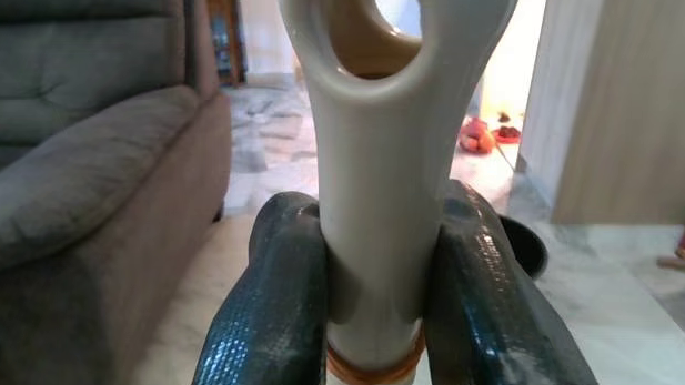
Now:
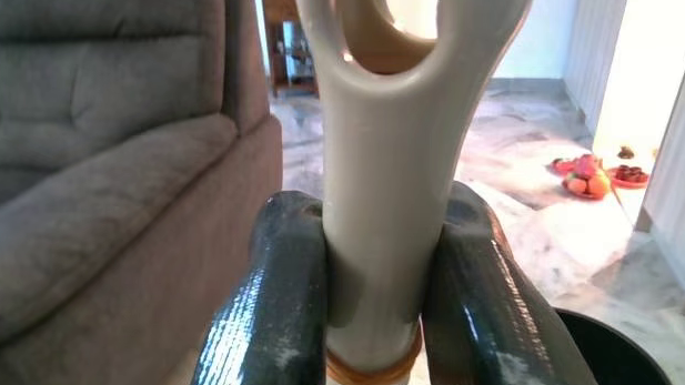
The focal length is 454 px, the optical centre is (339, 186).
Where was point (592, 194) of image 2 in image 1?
[482, 149]
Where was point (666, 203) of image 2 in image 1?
[533, 150]
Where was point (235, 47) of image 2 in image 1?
[191, 27]
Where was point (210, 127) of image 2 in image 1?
[180, 94]
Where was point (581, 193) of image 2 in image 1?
[474, 149]
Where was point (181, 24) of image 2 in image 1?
[148, 6]
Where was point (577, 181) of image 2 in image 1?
[471, 140]
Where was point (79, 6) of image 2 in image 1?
out of view
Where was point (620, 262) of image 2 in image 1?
[507, 195]
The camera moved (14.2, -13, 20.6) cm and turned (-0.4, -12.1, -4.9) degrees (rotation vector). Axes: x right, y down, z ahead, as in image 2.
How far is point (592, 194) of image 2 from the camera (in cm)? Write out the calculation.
Match in image 1: (482, 149)
Lens distortion: small
With the camera's turn undone = (482, 149) rotated by (0.4, 12.1, 4.9) degrees = (600, 160)
Disparity in y = 160 - 194 = -34 px
Pixels from centre = 160 - 186 = -26 px
Depth = (focal length * move down - pixels from centre * move ahead) / disparity = (454 * (-13) - (-26) * 20.6) / (-34) = (-5902 - (-535.6)) / (-34) = -5366.4 / (-34) = 157.8 cm
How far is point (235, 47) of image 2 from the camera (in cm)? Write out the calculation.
Match in image 1: (191, 27)
Lens distortion: small
With the camera's turn undone = (191, 27) rotated by (0.4, 12.1, 4.9) degrees = (305, 22)
Disparity in x = 305 - 235 = 70 px
Pixels from centre = 305 - 339 = -34 px
Depth = (focal length * move right - pixels from centre * move ahead) / disparity = (454 * 14.2 - (-34) * 20.6) / 70 = (6446.8 - (-700.4)) / 70 = 7147.2 / 70 = 102.1 cm
